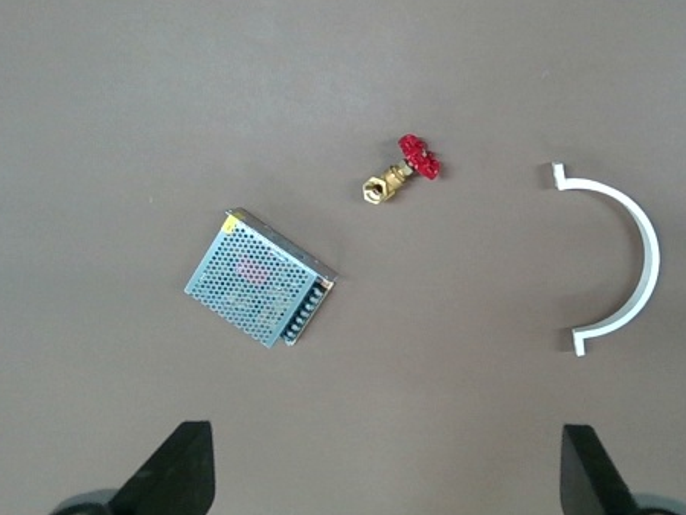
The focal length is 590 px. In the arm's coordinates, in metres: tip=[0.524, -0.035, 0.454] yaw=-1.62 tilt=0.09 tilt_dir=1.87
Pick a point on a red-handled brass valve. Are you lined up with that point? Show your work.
Red-handled brass valve: pixel (416, 159)
Going straight down, the gripper lands at: (450, 240)
Error right in the image ≈ -0.029 m
Error up in the image ≈ 0.086 m
Image right, in the arm's axes = (cos(yaw), sin(yaw)) = (cos(-1.62), sin(-1.62)) = (-0.049, -0.999)
Image up, in the arm's axes = (-sin(yaw), cos(yaw)) = (0.999, -0.049)
Move = error right * image right + error up * image up = -0.029 * (-0.049, -0.999) + 0.086 * (0.999, -0.049) = (0.087, 0.025) m
Target = tip + move = (0.524, -0.035) + (0.087, 0.025) = (0.611, -0.010) m
Length of the move = sqrt(0.087^2 + 0.025^2) = 0.091 m
Lined up (within 0.02 m)? 0.091 >= 0.02, so no
